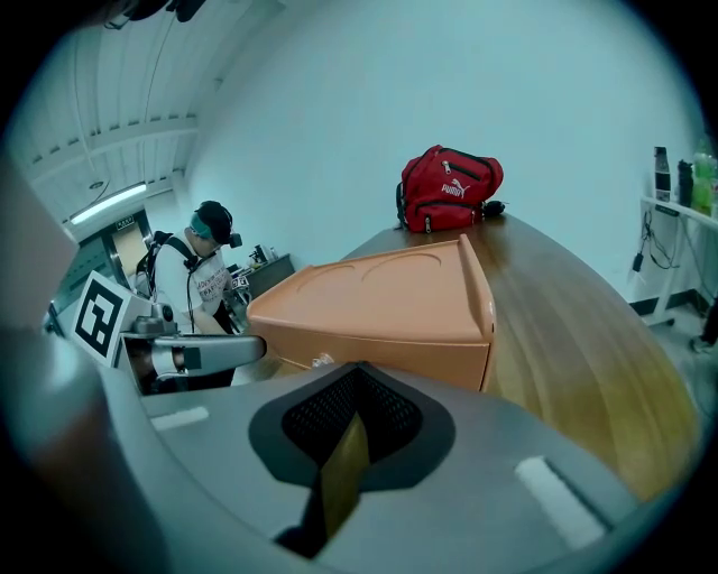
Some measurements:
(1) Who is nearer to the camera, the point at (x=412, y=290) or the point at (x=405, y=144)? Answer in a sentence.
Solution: Between the point at (x=412, y=290) and the point at (x=405, y=144), the one closer to the camera is the point at (x=412, y=290).
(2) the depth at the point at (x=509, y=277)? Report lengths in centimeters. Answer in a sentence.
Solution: From the viewpoint of this photo, the point at (x=509, y=277) is 19.5 cm away.
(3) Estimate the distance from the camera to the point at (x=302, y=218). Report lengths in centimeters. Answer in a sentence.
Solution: From the viewpoint of this photo, the point at (x=302, y=218) is 112.8 cm away.
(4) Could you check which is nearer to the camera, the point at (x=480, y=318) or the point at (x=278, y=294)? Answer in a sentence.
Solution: Of the point at (x=480, y=318) and the point at (x=278, y=294), the camera is closer to the point at (x=480, y=318).
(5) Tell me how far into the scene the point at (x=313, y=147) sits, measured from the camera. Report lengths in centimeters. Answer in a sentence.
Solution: Judging by eye, the point at (x=313, y=147) is 83.3 cm from the camera.
